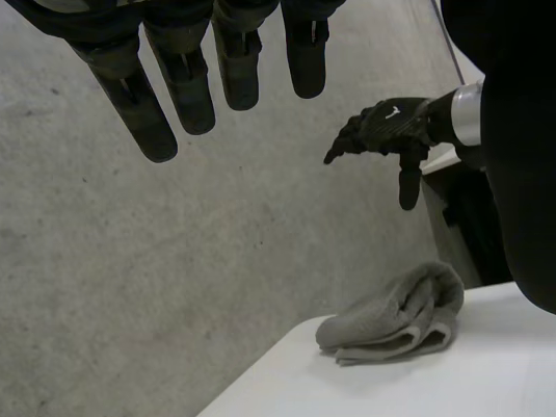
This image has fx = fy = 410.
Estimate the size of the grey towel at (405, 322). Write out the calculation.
Actual span ≈ 23.0 cm
Edge pixels: (337, 362), (463, 289)
Span in pixels = √((463 − 337)² + (362 − 289)²) = 146 px
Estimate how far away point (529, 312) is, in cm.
56.0
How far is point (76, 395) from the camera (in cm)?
59.2
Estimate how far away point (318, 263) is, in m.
1.080
